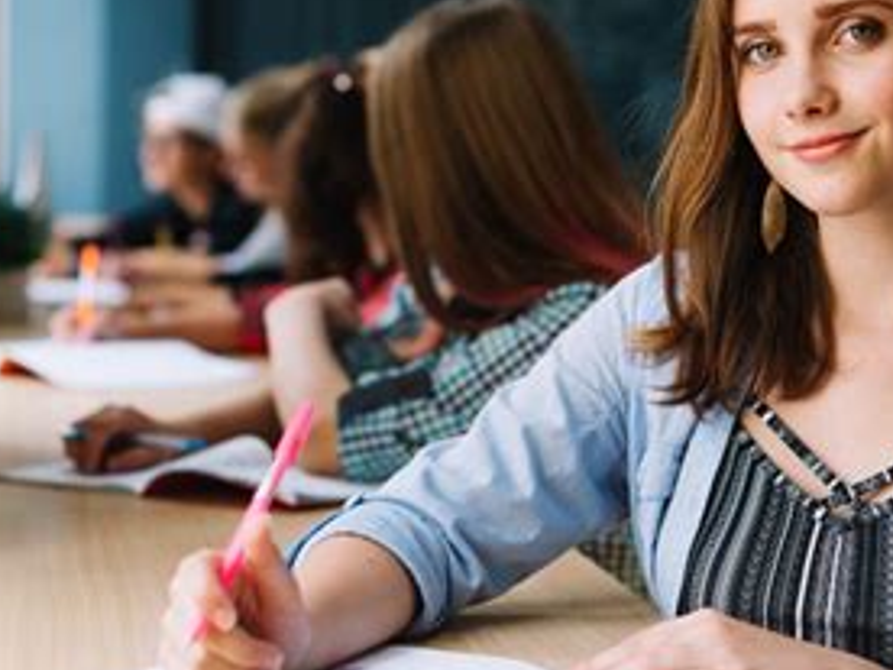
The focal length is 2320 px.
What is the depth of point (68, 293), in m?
4.412
